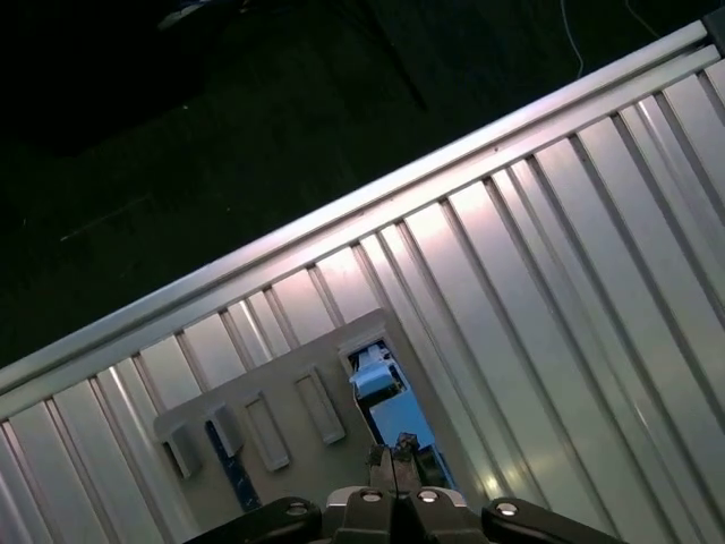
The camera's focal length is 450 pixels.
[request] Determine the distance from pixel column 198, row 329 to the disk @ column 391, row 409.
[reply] Approximately 214 millimeters
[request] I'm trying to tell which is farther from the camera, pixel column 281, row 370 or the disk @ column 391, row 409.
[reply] Pixel column 281, row 370
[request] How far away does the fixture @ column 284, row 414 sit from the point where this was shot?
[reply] Approximately 347 millimeters
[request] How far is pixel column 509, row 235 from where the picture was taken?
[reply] Approximately 362 millimeters
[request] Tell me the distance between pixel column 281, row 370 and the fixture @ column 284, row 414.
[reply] Approximately 34 millimeters
